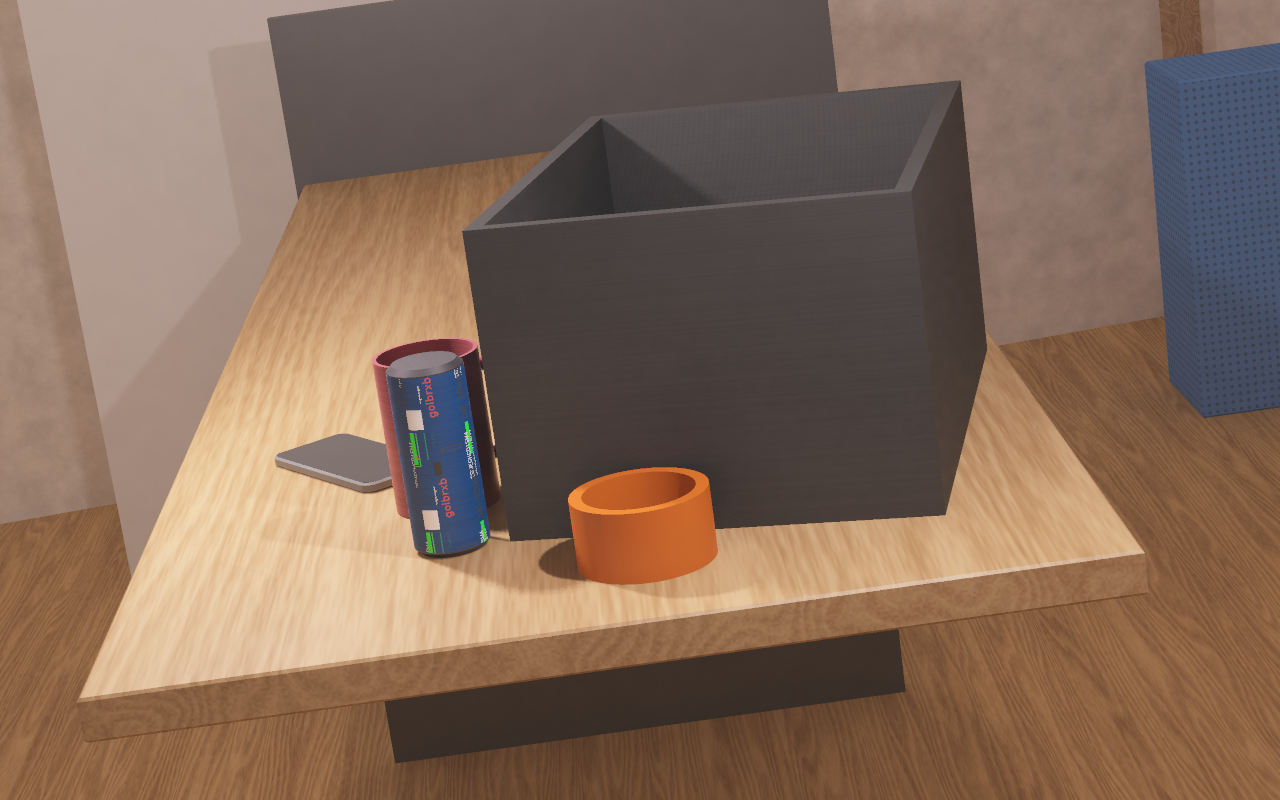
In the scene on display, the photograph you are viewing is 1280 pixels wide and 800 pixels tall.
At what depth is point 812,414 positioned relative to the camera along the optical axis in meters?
1.701

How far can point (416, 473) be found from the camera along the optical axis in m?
1.739

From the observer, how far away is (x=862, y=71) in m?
4.818

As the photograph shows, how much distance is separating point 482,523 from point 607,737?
1.698 m

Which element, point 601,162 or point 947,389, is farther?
point 601,162

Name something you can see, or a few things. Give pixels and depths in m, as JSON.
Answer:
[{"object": "phone", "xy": [341, 462], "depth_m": 1.982}]

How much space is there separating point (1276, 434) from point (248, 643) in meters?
2.922

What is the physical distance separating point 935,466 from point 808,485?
3.38 inches

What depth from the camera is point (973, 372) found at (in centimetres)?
195.4

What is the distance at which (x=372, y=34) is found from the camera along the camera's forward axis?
3.167m

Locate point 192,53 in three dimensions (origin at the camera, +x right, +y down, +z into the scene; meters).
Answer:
(-0.621, -0.481, 3.571)

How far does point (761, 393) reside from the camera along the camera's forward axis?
1.703 metres

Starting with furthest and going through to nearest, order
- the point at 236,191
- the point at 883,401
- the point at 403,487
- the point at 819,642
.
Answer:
the point at 236,191 → the point at 819,642 → the point at 403,487 → the point at 883,401

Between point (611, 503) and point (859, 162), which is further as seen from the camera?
point (859, 162)

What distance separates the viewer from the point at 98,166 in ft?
11.837

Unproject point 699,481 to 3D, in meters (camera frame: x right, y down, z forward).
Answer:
(0.039, 0.053, 1.686)

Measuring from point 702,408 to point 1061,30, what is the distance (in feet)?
10.884

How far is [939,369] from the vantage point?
1.729 meters
